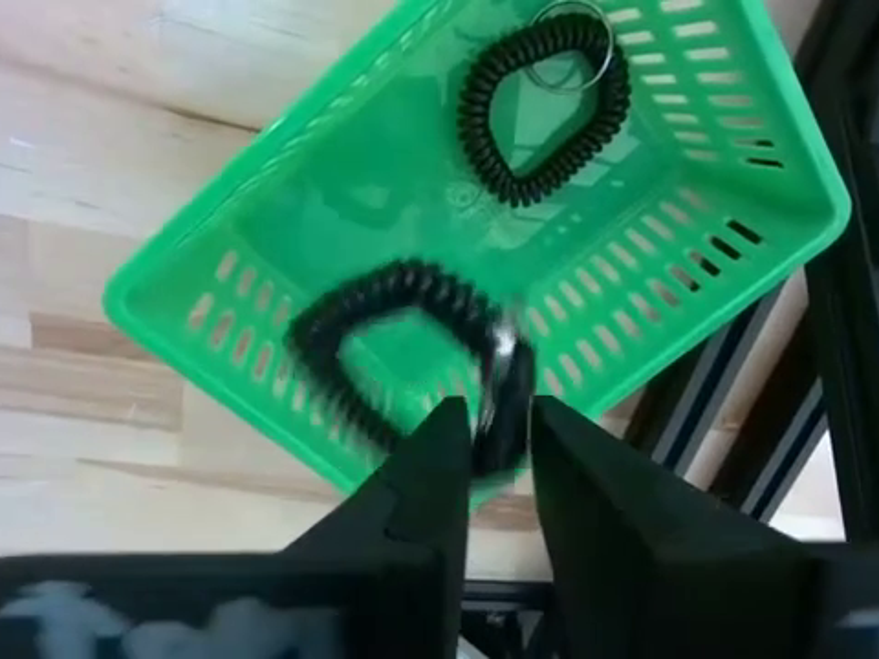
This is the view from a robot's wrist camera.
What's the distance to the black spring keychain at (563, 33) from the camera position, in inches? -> 6.4
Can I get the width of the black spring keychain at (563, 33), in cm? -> 5.2
